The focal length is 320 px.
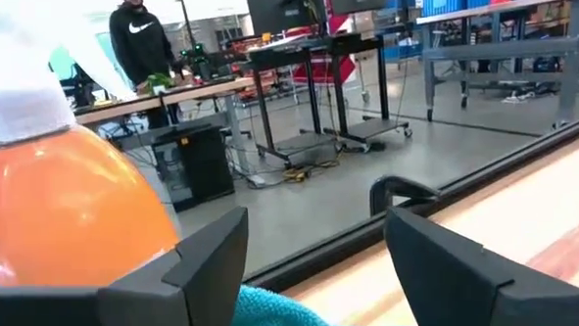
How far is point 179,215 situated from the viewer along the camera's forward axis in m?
2.231

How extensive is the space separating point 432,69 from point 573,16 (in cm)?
113.2

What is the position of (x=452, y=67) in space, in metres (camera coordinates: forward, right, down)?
(3.484, 1.788, -1.056)

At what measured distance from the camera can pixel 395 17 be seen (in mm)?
3042

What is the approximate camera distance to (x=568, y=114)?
2418mm

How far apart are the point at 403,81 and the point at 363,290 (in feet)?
15.587

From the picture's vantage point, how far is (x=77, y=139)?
14.0 centimetres

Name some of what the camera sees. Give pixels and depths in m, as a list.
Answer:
- cloth [296,322]: 0.145 m
- bottle [62,211]: 0.122 m

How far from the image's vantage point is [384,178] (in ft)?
1.301

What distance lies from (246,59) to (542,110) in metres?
2.886

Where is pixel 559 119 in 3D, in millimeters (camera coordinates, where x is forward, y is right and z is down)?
(2471, 2119, -338)

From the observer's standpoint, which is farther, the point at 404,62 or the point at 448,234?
the point at 404,62

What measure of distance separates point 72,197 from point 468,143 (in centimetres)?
296.9

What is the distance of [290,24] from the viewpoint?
104.03 inches

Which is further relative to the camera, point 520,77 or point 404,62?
point 404,62

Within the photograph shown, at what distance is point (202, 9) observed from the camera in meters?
4.030

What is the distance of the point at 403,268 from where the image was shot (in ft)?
0.306

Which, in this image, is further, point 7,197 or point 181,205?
point 181,205
